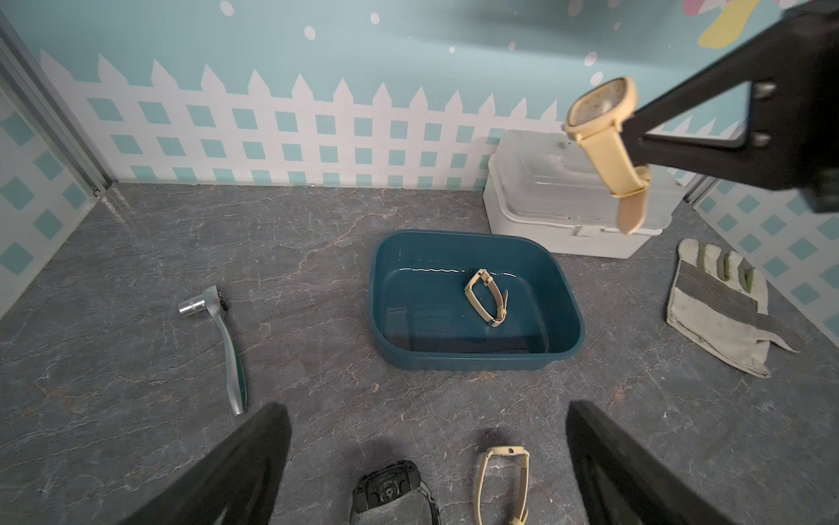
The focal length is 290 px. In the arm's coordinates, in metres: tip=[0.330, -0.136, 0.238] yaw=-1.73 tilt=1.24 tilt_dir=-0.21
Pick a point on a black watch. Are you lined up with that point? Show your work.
Black watch: at (380, 487)
Going straight down, the gripper lands at: (392, 498)
Offset right in the image ≈ -0.009 m
Offset up in the image ≈ 0.007 m
Image right, in the arm's axes = (cos(yaw), sin(yaw)) = (cos(-1.73), sin(-1.73)) = (-0.159, -0.987)
Image up, in the arm's axes = (-sin(yaw), cos(yaw)) = (0.987, -0.159)
Move = offset right × image right + offset up × image up = -0.009 × (-0.159, -0.987) + 0.007 × (0.987, -0.159) = (0.008, 0.008) m
New position = tip + move = (0.330, -0.136) + (0.008, 0.008) = (0.338, -0.128) m
Length of the move = √(0.008² + 0.008²) = 0.011 m
Lined up (within 0.02 m)? 0.011 < 0.02, so yes
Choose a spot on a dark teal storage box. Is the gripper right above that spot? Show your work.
Dark teal storage box: at (429, 329)
Going straight down, the gripper lands at: (392, 498)
Offset right in the image ≈ 0.039 m
Offset up in the image ≈ 0.163 m
Image right, in the arm's axes = (cos(yaw), sin(yaw)) = (cos(-1.73), sin(-1.73)) = (-0.159, -0.987)
Image up, in the arm's axes = (-sin(yaw), cos(yaw)) = (0.987, -0.159)
Move = offset right × image right + offset up × image up = 0.039 × (-0.159, -0.987) + 0.163 × (0.987, -0.159) = (0.155, -0.064) m
New position = tip + move = (0.330, -0.136) + (0.155, -0.064) = (0.485, -0.200) m
Length of the move = √(0.155² + (-0.064)²) = 0.168 m
Lined up (within 0.02 m)? 0.168 ≥ 0.02, so no
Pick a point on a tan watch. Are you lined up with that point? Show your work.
Tan watch: at (598, 113)
Going straight down, the gripper lands at: (392, 498)
Offset right in the image ≈ 0.086 m
Offset up in the image ≈ 0.125 m
Image right, in the arm's axes = (cos(yaw), sin(yaw)) = (cos(-1.73), sin(-1.73)) = (-0.159, -0.987)
Image up, in the arm's axes = (-sin(yaw), cos(yaw)) = (0.987, -0.159)
Move = offset right × image right + offset up × image up = 0.086 × (-0.159, -0.987) + 0.125 × (0.987, -0.159) = (0.110, -0.105) m
New position = tip + move = (0.330, -0.136) + (0.110, -0.105) = (0.440, -0.241) m
Length of the move = √(0.110² + (-0.105)²) = 0.152 m
Lined up (within 0.02 m)? 0.152 ≥ 0.02, so no
